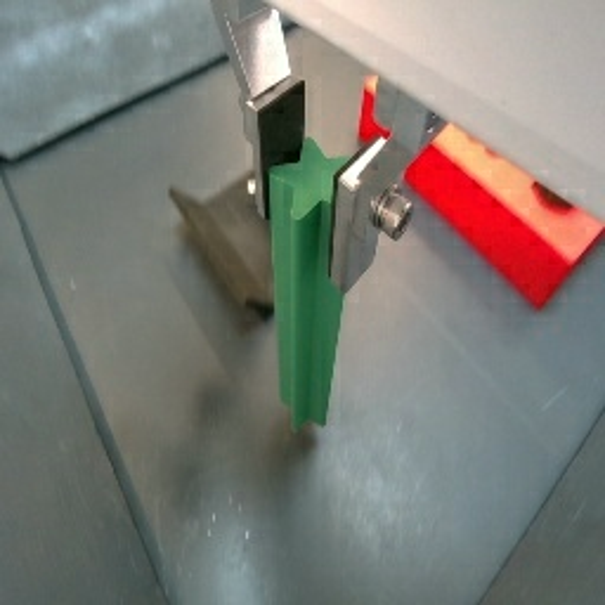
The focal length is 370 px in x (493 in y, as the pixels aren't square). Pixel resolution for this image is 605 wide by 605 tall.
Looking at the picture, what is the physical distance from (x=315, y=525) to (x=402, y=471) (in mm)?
68

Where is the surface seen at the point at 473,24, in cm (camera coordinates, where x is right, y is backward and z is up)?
(3.0, -6.2, 3.5)

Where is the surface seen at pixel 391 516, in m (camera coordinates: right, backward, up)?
(0.064, -0.245, -0.107)

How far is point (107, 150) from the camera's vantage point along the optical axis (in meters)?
0.41

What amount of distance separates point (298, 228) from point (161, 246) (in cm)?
24.6

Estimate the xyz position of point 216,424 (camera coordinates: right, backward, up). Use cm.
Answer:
(-5.9, -27.2, -6.8)

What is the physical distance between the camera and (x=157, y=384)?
11.26 inches

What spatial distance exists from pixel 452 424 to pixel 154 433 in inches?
8.65

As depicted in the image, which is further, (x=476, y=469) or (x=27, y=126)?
(x=27, y=126)

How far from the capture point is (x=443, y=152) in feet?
1.10

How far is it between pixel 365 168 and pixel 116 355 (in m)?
0.26

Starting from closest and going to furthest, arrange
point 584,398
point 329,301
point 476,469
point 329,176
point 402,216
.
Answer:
point 402,216, point 329,176, point 329,301, point 476,469, point 584,398

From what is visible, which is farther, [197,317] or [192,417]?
[197,317]

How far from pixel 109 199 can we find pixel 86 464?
0.710 ft

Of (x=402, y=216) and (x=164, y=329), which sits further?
(x=164, y=329)

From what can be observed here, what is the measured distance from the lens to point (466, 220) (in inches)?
13.46

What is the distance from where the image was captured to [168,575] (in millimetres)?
230

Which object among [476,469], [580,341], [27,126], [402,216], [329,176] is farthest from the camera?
[27,126]

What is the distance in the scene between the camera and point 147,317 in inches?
12.31

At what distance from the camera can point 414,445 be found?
0.27 meters

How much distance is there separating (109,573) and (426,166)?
349 mm

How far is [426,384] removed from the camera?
28.7cm

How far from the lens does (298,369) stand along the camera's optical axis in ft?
0.66
